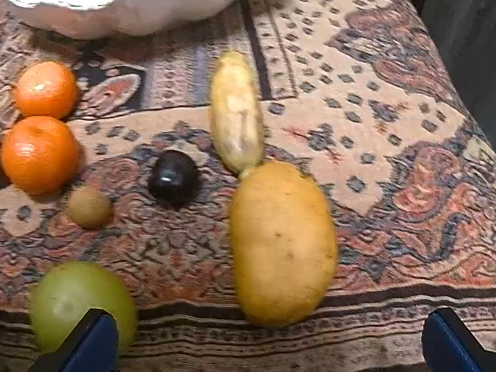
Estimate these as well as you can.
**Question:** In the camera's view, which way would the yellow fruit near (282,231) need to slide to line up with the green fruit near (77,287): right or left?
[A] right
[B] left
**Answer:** B

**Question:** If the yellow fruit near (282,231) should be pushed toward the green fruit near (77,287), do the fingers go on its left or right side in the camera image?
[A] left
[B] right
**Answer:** B

